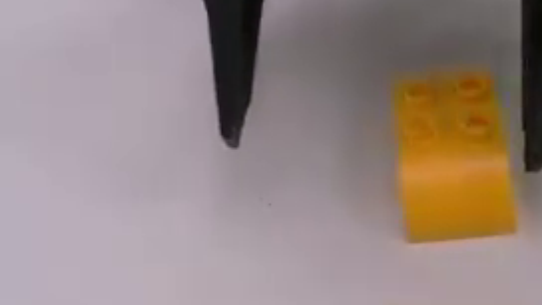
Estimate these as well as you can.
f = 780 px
To grasp the small yellow block, what opening width is needed?

3.1cm

